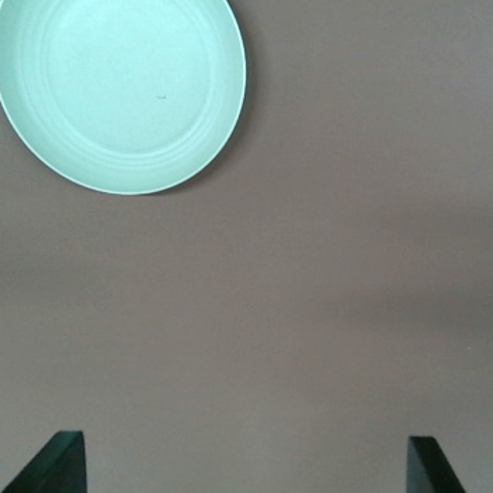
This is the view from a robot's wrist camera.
The gripper's vertical error to the mint green plate at [119, 57], expressed in its own frame, is 0.194 meters up.
To reach the mint green plate at [119, 57], the hand has to go left.
